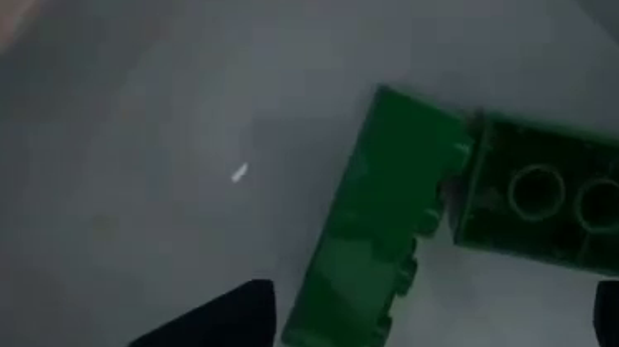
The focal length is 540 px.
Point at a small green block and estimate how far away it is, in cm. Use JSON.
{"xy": [414, 141], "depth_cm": 11.2}
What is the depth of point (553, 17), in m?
0.134
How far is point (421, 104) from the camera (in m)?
0.110
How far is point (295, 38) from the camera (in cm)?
14.0
